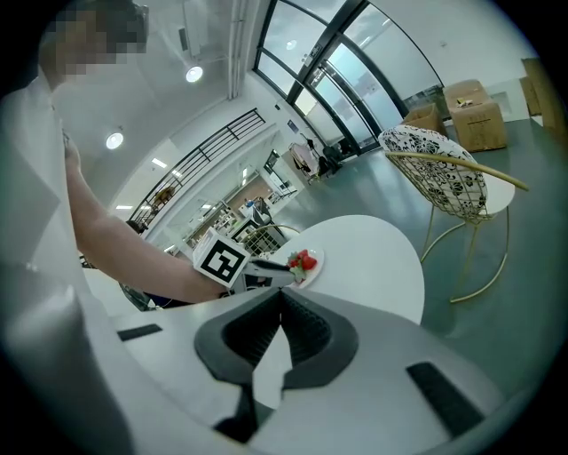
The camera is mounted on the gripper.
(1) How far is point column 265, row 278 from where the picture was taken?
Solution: 0.9 ft
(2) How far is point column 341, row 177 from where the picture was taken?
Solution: 10.2 ft
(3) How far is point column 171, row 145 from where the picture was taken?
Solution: 11.2 ft
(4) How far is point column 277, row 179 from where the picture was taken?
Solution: 17.0 ft
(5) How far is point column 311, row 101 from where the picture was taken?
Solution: 9.4 ft
